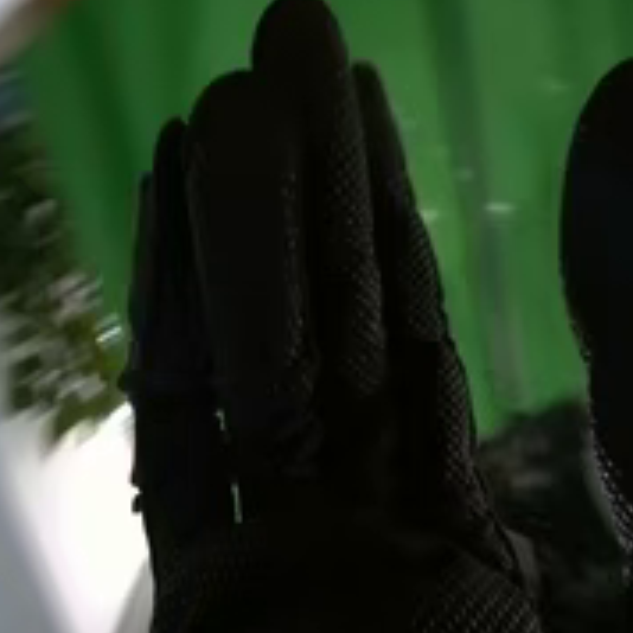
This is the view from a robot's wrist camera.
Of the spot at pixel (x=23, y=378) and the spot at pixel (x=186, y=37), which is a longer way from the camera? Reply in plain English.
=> Comparing the spot at pixel (x=186, y=37) and the spot at pixel (x=23, y=378), the more distant object is the spot at pixel (x=23, y=378).
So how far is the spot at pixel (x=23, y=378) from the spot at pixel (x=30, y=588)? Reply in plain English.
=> Measured point to point, the spot at pixel (x=23, y=378) and the spot at pixel (x=30, y=588) are 0.70 meters apart.
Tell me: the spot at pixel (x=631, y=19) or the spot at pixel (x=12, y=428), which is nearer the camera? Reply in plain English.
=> The spot at pixel (x=631, y=19) and the spot at pixel (x=12, y=428) differ in depth, and the closer of them is the spot at pixel (x=631, y=19).
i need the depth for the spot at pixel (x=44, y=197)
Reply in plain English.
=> The z-distance from the camera to the spot at pixel (x=44, y=197) is 2.28 meters.
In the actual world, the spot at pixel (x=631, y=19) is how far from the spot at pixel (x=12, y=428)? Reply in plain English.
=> The estimated distance from the spot at pixel (x=12, y=428) to the spot at pixel (x=631, y=19) is 3.02 meters.
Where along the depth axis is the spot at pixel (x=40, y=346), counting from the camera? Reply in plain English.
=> The spot at pixel (x=40, y=346) has a depth from the camera of 2.39 meters.
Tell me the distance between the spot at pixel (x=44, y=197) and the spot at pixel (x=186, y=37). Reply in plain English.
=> Measured point to point, the spot at pixel (x=44, y=197) and the spot at pixel (x=186, y=37) are 1.52 meters apart.
